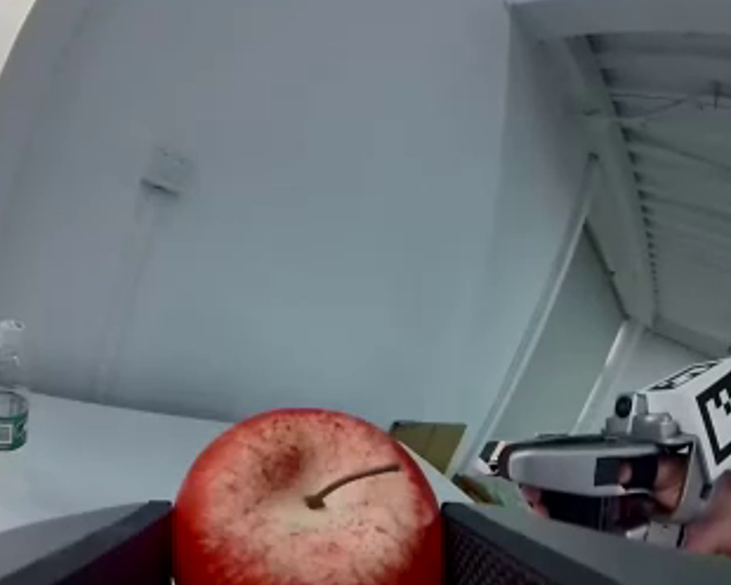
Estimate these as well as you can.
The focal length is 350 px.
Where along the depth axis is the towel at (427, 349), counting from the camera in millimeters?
towel not visible
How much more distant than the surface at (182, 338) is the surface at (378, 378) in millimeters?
470
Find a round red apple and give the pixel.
(312, 539)
